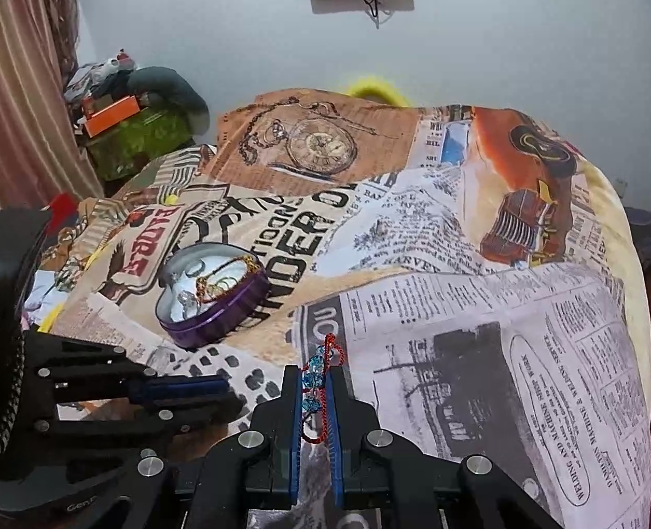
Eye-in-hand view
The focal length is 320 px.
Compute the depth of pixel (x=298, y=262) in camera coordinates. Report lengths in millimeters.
Roughly 303 millimeters
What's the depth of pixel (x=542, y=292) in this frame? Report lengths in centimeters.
Roughly 22.6 centimeters
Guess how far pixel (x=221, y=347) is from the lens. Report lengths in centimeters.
Roughly 20.5 centimeters
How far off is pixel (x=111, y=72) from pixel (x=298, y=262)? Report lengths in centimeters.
Roughly 168.7 centimeters
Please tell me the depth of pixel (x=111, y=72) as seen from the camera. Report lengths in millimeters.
Roughly 1150 millimeters
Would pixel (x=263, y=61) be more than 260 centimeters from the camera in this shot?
No
